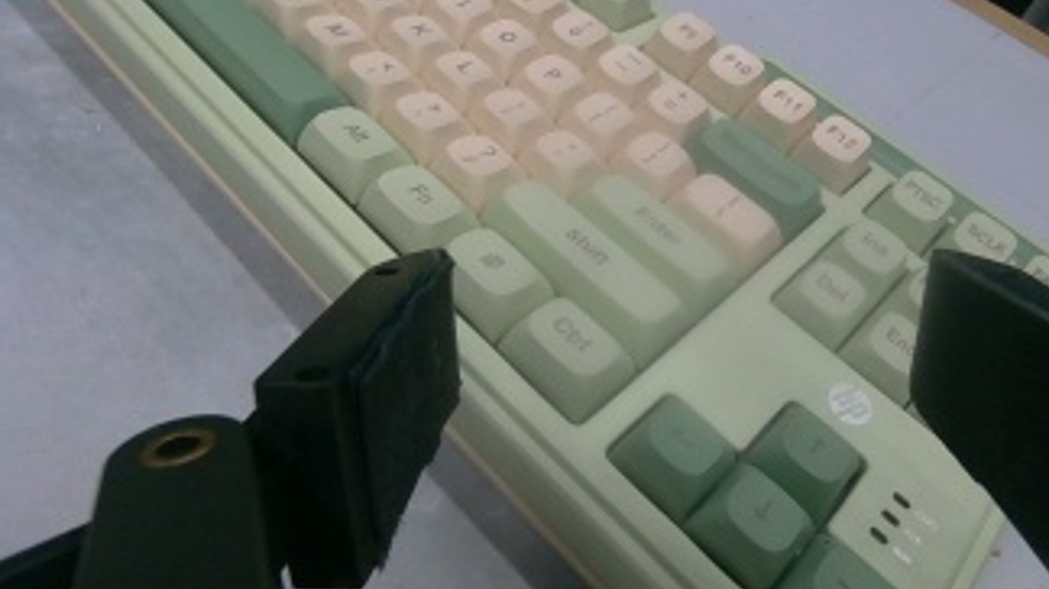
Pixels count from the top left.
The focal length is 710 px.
**Question:** Tell me the distance between the camera and the Ctrl key @ <558, 347>. [centimetres] Number only.
**Answer:** 13.7

**Question:** need width of the Ctrl key @ <558, 347>
[centimetres] Number only.
**Answer:** 2.2

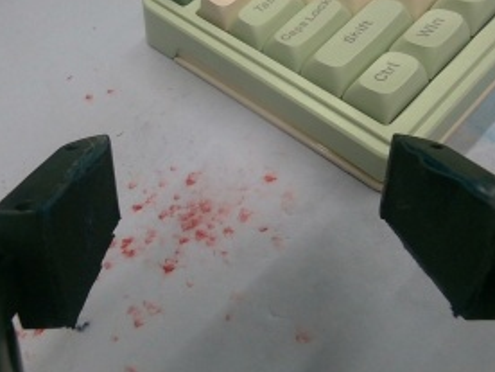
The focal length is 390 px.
**Question:** Tell me the distance between the camera and the Ctrl key @ <391, 81>. [centimetres] Number only.
**Answer:** 12.2

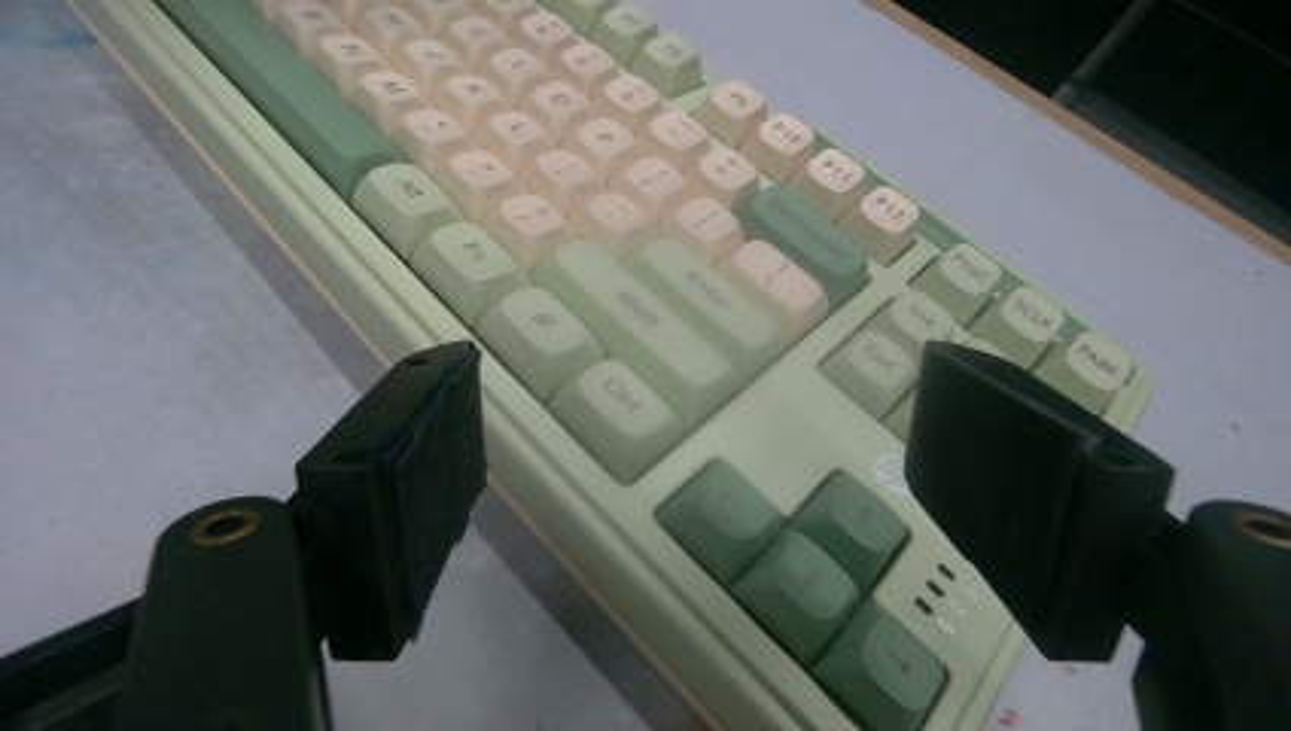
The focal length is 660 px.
**Question:** Tell me the distance between the camera and the Ctrl key @ <607, 406>. [centimetres] Number only.
**Answer:** 12.9

